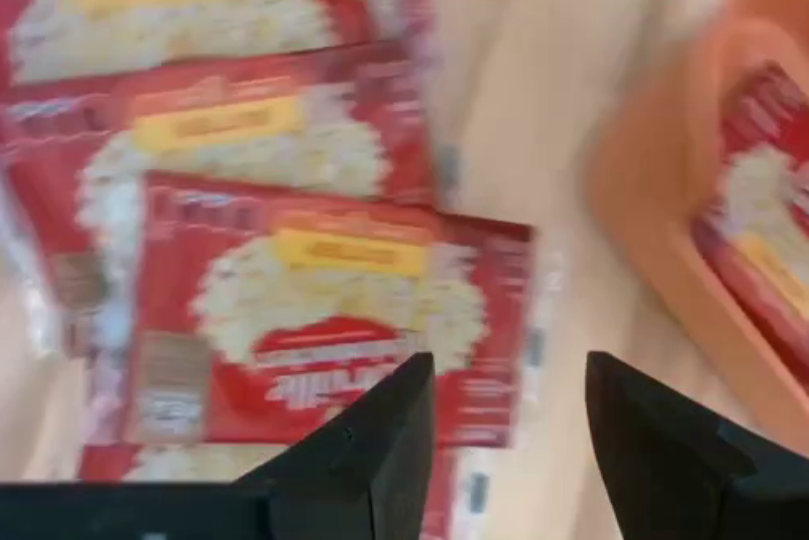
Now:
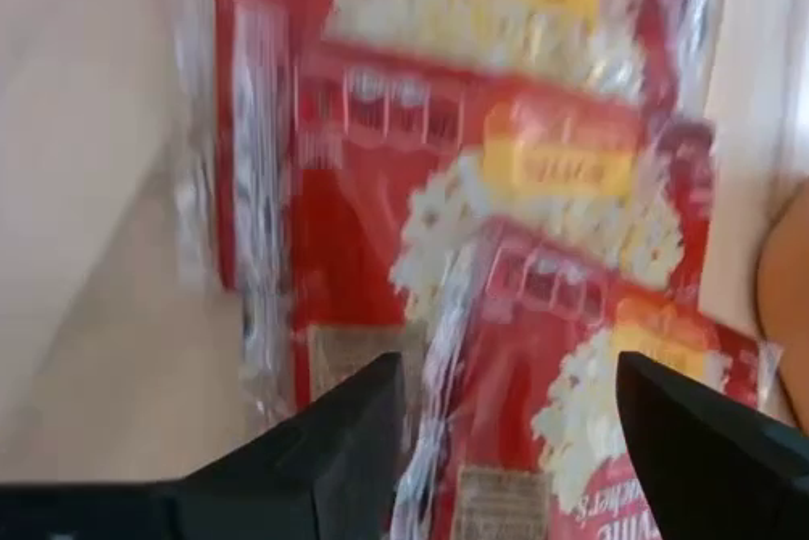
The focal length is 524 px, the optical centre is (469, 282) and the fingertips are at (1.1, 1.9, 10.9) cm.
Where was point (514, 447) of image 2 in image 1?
[178, 319]
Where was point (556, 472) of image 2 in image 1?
[216, 335]
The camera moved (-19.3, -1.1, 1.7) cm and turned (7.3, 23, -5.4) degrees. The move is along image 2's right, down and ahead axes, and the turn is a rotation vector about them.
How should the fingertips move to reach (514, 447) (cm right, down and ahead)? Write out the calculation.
Match in image 1: (178, 319)
Lens distortion: small
Without the rotation = (178, 319) rotated by (-7.3, -23, 5.4) degrees = (-221, 365)
Parallax in x = -221 - 514 = -735 px
Pixels from centre = -221 - 469 = -690 px
Depth = (focal length × move right - pixels from centre × move ahead) / parallax = (524 × (-19.3) - (-690) × 1.7) / (-735) = (-10113.2 - (-1173)) / (-735) = -8940.2 / (-735) = 12.2 cm
Right of the camera = (x - centre x) × depth / focal length = (514 - 469) × 12.2 / 524 = 1.0 cm
Down from the camera = (y - centre y) × depth / focal length = (447 - 282) × 12.2 / 524 = 3.8 cm
Offset = (right, down, depth) - fingertips = (1.0, 3.8, 12.2) - (1.1, 1.9, 10.9) = (-0.1, 1.9, 1.3) cm
Is that point where the fingertips would close? no
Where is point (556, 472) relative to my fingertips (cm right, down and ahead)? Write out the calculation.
Match in image 1: (216, 335)
Lens distortion: small
Without the rotation = (216, 335) rotated by (-7.3, -23, 5.4) degrees = (-151, 391)
Parallax in x = -151 - 556 = -707 px
Pixels from centre = -151 - 469 = -620 px
Depth = (focal length × move right - pixels from centre × move ahead) / parallax = (524 × (-19.3) - (-620) × 1.7) / (-707) = (-10113.2 - (-1054)) / (-707) = -9059.2 / (-707) = 12.8 cm
Right of the camera = (x - centre x) × depth / focal length = (556 - 469) × 12.8 / 524 = 2.1 cm
Down from the camera = (y - centre y) × depth / focal length = (472 - 282) × 12.8 / 524 = 4.6 cm
Offset = (right, down, depth) - fingertips = (2.1, 4.6, 12.8) - (1.1, 1.9, 10.9) = (1.0, 2.7, 1.9) cm
Is that point where the fingertips would close? no
